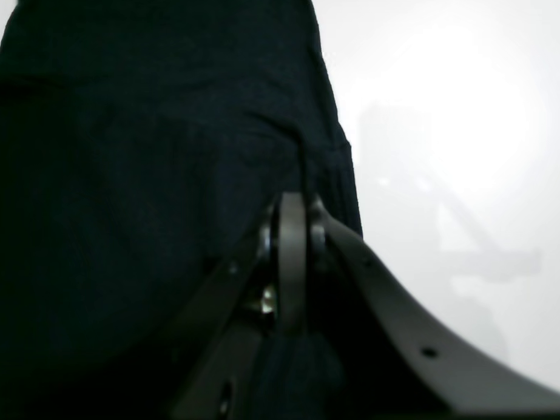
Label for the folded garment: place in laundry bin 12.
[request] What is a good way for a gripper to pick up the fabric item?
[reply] Pinch a fold or edge gently
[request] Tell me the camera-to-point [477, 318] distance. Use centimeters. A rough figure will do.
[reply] 18
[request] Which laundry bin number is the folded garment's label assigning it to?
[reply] The label assigns it to laundry bin 12.
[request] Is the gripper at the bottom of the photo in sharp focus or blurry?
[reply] The gripper at the bottom looks blurry.
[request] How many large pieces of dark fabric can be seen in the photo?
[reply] There is one large piece of dark fabric.
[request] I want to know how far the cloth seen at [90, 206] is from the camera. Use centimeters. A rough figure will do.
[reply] 19
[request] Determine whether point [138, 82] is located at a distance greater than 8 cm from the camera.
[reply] Yes.
